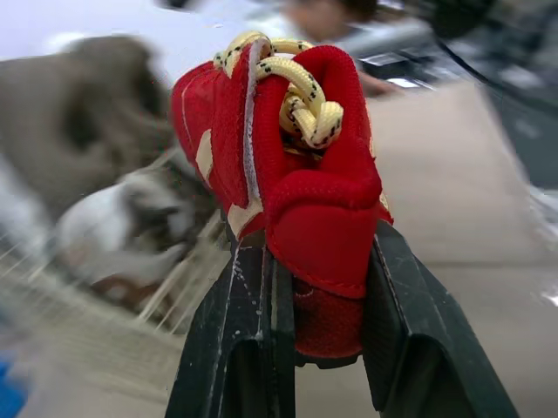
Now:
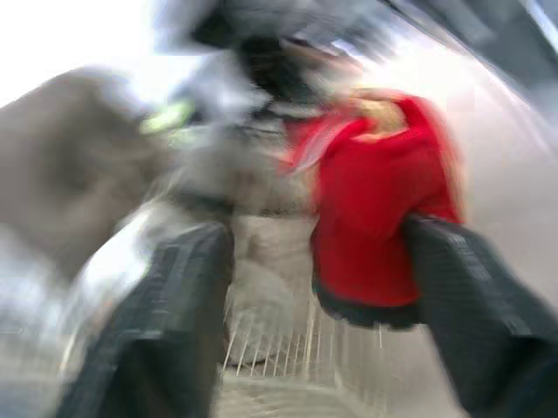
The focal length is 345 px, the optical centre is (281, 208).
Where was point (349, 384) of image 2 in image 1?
hidden
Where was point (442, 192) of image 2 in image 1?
moved
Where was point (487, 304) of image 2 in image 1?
on the gripper
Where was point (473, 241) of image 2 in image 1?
on the gripper
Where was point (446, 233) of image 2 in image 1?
on the gripper
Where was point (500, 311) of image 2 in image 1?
on the gripper
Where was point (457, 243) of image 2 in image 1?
on the gripper
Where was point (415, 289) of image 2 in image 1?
on the gripper
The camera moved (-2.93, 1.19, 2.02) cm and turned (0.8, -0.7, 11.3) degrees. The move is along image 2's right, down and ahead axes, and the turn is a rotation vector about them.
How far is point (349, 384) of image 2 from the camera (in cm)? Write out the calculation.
Same point in image 1: hidden, so can't triangulate
Depth ≈ 27.6 cm
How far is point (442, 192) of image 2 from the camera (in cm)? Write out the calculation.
Same point in image 1: it moved, so can't triangulate
Depth ≈ 9.8 cm
